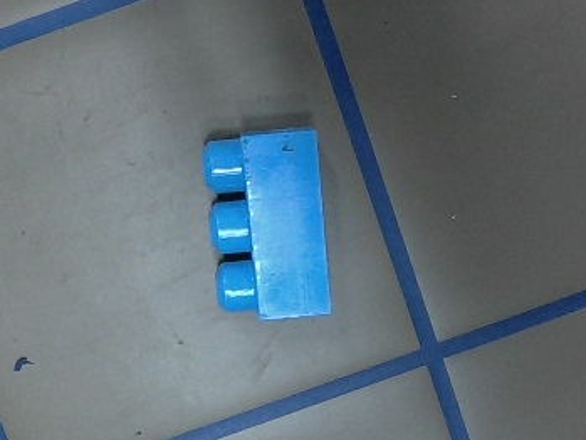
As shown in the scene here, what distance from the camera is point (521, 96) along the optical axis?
417 mm

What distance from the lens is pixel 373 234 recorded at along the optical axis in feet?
1.40

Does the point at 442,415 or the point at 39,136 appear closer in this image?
the point at 39,136

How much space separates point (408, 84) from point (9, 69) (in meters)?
0.21

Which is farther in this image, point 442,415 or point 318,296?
point 442,415

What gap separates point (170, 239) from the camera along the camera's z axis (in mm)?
419

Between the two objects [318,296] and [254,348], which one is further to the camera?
[254,348]

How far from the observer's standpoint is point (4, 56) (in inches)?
15.57

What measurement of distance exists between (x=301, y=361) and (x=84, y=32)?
0.691 feet

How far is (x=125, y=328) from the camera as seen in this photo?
0.42 m

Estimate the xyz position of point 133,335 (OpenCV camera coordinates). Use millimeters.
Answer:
(-87, 63, 426)

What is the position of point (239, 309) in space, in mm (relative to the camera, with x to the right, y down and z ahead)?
(-28, 46, 403)

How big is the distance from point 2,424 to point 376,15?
29.9 cm

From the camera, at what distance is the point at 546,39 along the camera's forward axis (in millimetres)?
412

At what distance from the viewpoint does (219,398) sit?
43.6 cm

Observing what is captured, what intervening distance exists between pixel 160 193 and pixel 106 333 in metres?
0.08

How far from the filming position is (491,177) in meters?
0.42

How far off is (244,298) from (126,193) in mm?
84

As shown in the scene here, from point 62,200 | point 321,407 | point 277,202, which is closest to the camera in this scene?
point 277,202

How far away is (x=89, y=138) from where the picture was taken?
40.6 centimetres

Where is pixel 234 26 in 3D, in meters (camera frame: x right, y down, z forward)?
(-0.030, -0.100, 0.401)

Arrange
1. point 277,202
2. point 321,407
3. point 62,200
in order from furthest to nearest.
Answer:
point 321,407
point 62,200
point 277,202

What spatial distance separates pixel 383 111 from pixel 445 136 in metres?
0.04
